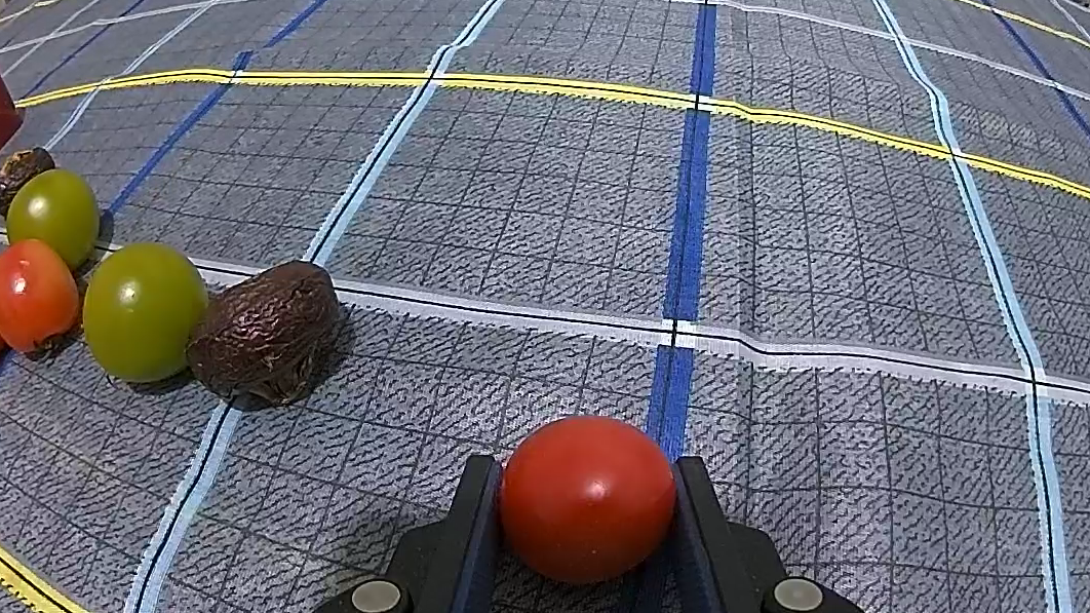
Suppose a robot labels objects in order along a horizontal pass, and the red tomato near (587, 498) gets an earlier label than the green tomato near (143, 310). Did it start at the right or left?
right
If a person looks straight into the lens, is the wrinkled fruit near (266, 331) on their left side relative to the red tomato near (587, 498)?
no
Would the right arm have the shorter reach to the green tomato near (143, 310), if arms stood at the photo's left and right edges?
no
